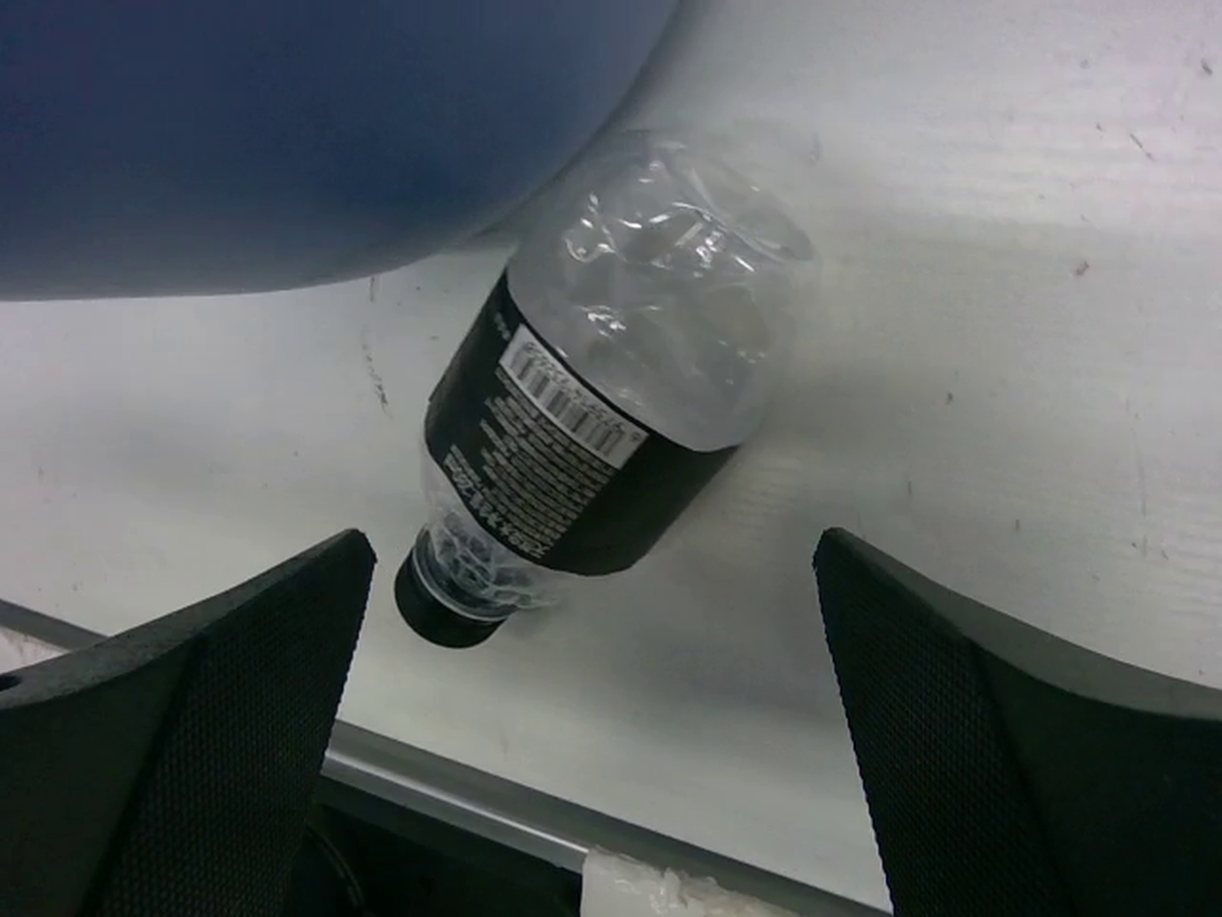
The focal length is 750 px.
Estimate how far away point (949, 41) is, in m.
0.154
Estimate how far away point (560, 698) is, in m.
0.219
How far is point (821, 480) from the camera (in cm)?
17.9
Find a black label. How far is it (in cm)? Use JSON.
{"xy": [575, 486], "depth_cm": 14.2}
